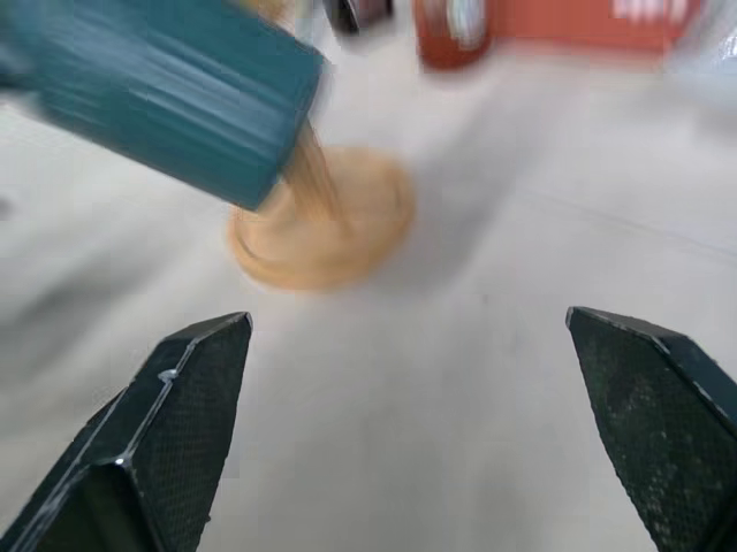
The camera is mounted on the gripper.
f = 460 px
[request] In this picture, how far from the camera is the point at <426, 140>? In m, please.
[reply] It's about 0.314 m away.
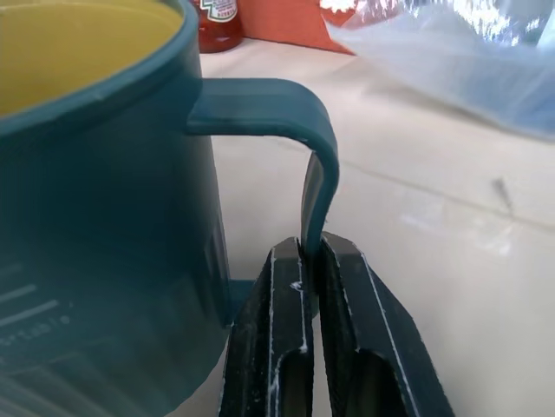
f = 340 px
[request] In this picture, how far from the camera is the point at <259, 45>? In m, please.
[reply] It's about 0.379 m away.
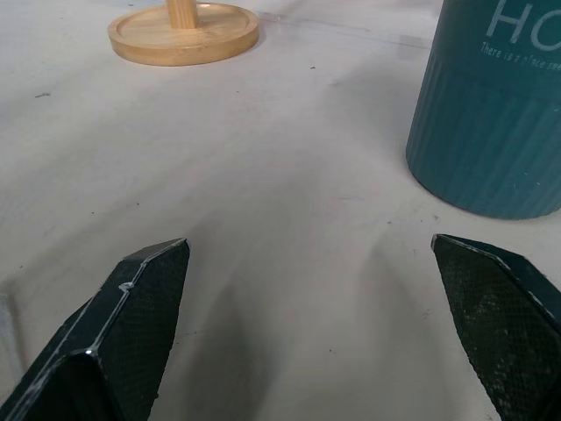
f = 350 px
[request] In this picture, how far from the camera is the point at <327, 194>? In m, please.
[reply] It's about 0.146 m away.
